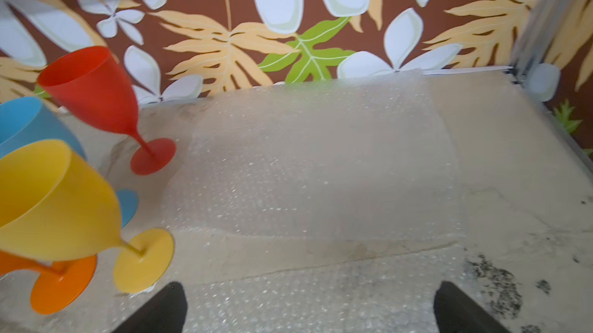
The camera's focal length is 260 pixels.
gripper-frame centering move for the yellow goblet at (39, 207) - left: 194 mm, down: 29 mm
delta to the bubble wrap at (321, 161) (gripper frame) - right: 17 mm, down: 98 mm, forward: 276 mm
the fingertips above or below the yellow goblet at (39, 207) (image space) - below
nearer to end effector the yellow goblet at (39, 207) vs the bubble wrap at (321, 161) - the yellow goblet
